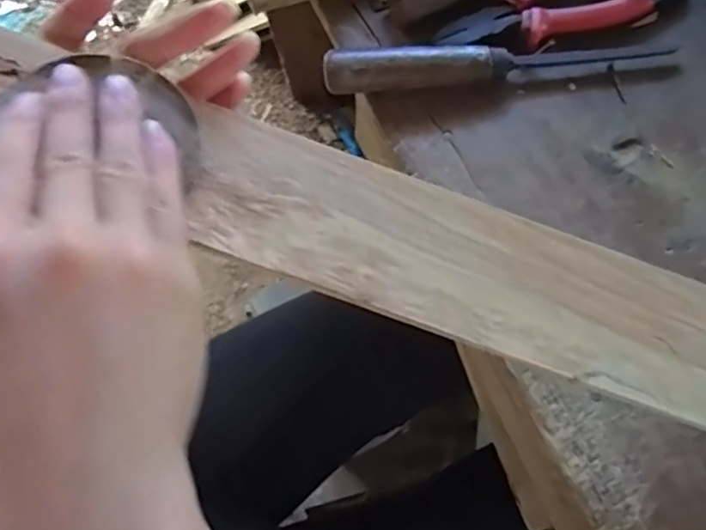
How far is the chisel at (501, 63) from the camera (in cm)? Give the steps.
Edge pixels: (323, 74), (677, 49)
Physical size: about 23.8 cm
Apparent size = sqrt((677 - 323)^2 + (74 - 49)^2) = 355 px
Focal length: about 600 px
Distance = focal length * physical size / apparent size = 600 * 23.8 / 355 = 40.2 cm
